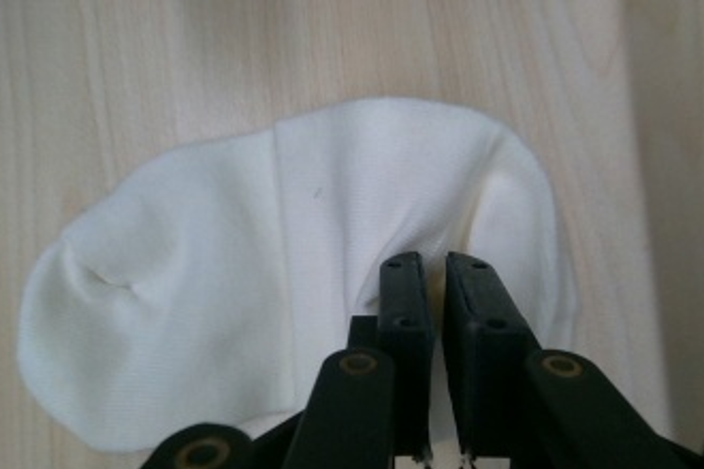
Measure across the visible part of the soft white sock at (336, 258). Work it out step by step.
True span ≈ 15.4 cm
Edges: (17, 345), (553, 200)
Span in pixels = √((553 − 17)² + (345 − 200)²) = 555 px
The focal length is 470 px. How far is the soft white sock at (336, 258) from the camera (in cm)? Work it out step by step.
Depth = focal length × true span ÷ span in pixels = 470 × 15.4 ÷ 555 = 13.0 cm
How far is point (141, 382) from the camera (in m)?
0.138
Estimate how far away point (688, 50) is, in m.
0.137
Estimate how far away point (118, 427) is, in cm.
13.3
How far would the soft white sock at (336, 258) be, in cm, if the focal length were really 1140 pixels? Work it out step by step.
Depth = focal length × true span ÷ span in pixels = 1140 × 15.4 ÷ 555 = 31.6 cm
